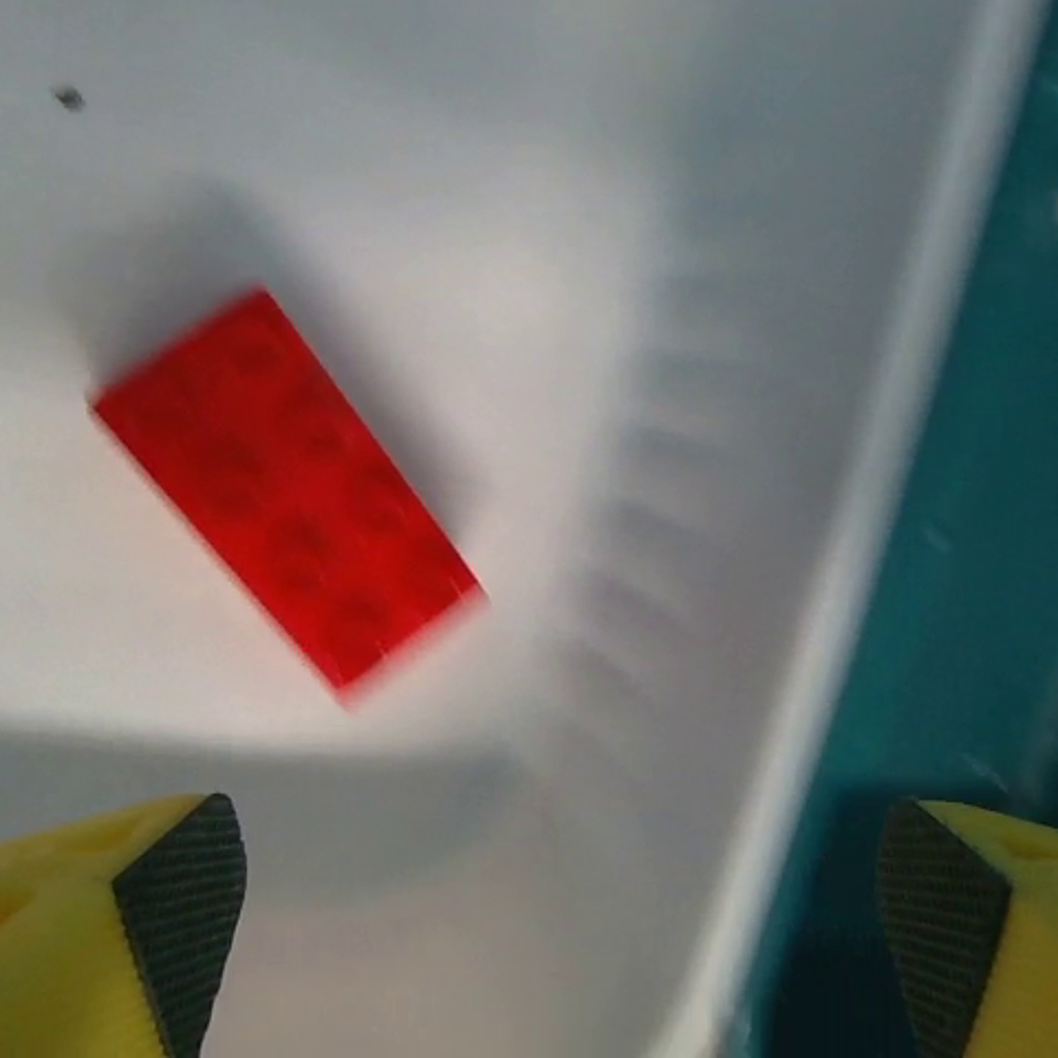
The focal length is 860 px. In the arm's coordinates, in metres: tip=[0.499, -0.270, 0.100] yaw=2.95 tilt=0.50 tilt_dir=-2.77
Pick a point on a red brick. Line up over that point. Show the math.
Red brick: pixel (285, 490)
Going straight down, the gripper lands at: (410, 654)
Gap right in the picture ≈ -0.020 m
Gap up in the picture ≈ 0.030 m
Picture right, in the arm's axes = (cos(yaw), sin(yaw)) = (cos(2.95), sin(2.95)) = (-0.982, 0.190)
Picture up, in the arm's axes = (-sin(yaw), cos(yaw)) = (-0.190, -0.982)
Move = gap right × picture right + gap up × picture up = -0.020 × (-0.982, 0.190) + 0.030 × (-0.190, -0.982) = (0.014, -0.033) m
Goal = tip + move = (0.499, -0.270) + (0.014, -0.033) = (0.513, -0.303) m
Length of the move = √(0.014² + (-0.033)²) = 0.036 m
Lined up before moving (within 0.02 m)? 0.036 ≥ 0.02, so no
